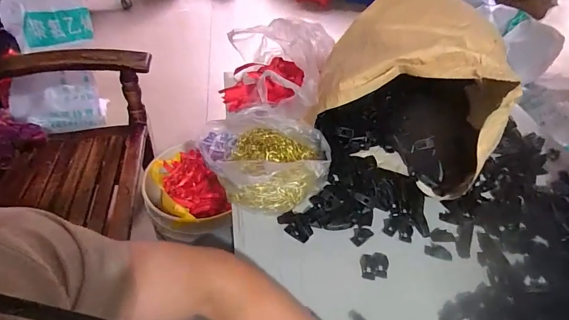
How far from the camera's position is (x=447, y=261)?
591 millimetres

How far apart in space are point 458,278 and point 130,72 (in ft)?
3.16

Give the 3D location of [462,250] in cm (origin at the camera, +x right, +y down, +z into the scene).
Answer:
(30.4, 15.5, 60.8)

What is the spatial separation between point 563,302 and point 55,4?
1772 millimetres

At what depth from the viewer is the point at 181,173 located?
3.127 feet

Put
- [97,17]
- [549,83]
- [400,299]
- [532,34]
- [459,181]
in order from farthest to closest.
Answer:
1. [97,17]
2. [549,83]
3. [532,34]
4. [459,181]
5. [400,299]

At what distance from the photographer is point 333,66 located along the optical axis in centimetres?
73.9

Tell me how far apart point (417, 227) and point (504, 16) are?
4.870 feet

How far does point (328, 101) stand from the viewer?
655 millimetres

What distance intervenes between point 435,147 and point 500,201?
0.17m

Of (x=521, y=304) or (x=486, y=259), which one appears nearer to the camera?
(x=521, y=304)

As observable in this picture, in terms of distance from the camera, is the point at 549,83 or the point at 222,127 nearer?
the point at 222,127

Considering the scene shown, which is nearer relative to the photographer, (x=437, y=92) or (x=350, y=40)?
(x=437, y=92)

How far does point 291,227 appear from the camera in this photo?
609 millimetres

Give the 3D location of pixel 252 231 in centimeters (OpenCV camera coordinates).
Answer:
(-5.3, 11.8, 59.9)

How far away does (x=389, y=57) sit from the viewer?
0.61m

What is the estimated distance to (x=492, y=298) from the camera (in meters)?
0.54

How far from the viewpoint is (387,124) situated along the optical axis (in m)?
0.71

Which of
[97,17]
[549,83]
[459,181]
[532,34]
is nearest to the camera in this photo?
[459,181]

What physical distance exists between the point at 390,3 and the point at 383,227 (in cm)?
48.4

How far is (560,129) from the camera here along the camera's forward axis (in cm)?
156.5

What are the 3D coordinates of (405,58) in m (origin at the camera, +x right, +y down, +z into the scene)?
(0.202, -0.169, 0.588)

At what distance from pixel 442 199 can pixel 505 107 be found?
198mm
